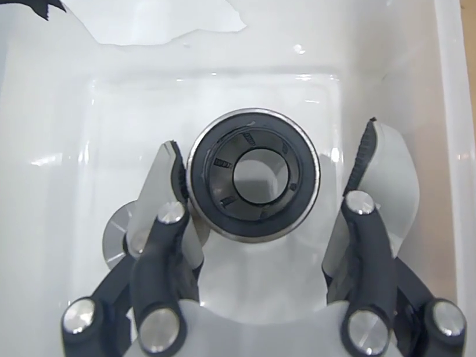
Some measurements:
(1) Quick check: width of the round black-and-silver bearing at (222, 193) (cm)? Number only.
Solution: 4.9
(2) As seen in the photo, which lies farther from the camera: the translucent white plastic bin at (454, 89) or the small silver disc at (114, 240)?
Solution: small silver disc
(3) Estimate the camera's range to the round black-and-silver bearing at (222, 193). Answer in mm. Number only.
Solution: 106
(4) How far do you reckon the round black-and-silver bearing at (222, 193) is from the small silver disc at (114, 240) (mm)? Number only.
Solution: 60
